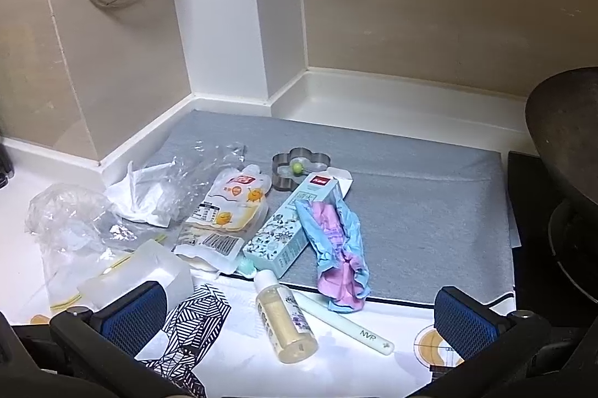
> Jaw opening for the small bottle? Report lengths in inches.
1.4 in
> Does the toothbrush or the food pouch sit farther from the camera?
the food pouch
> From where this photo was taken, how far away is the small bottle? Report lengths in inches.
13.4 in
> Camera-to-grey mat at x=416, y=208 range? Report lengths in inches.
18.9 in
